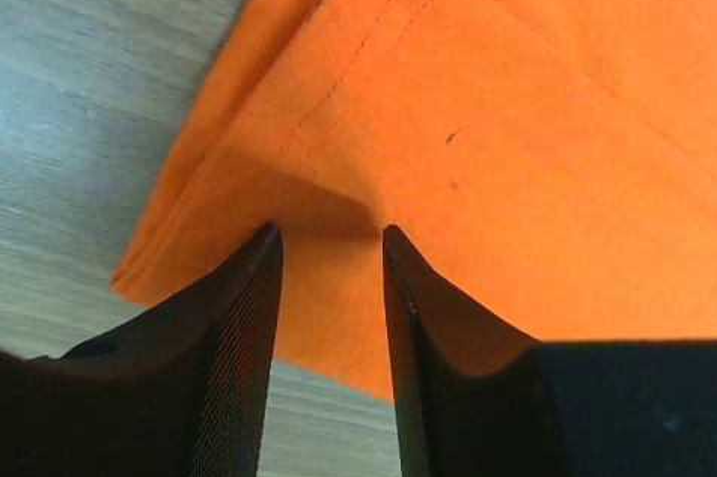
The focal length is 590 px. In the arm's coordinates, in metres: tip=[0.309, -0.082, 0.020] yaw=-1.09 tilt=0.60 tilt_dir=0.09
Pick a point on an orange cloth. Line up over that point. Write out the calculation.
Orange cloth: pixel (576, 98)
Spot straight below the gripper: (322, 227)
Error right in the image ≈ 0.070 m
Error up in the image ≈ 0.031 m
Image right, in the arm's axes = (cos(yaw), sin(yaw)) = (cos(-1.09), sin(-1.09)) = (0.462, -0.887)
Image up, in the arm's axes = (-sin(yaw), cos(yaw)) = (0.887, 0.462)
Move = error right * image right + error up * image up = 0.070 * (0.462, -0.887) + 0.031 * (0.887, 0.462) = (0.060, -0.048) m
Goal = tip + move = (0.309, -0.082) + (0.060, -0.048) = (0.369, -0.130) m
Distance to move = sqrt(0.060^2 + (-0.048)^2) = 0.077 m
Lined up before moving (within 0.02 m)? 0.077 >= 0.02, so no
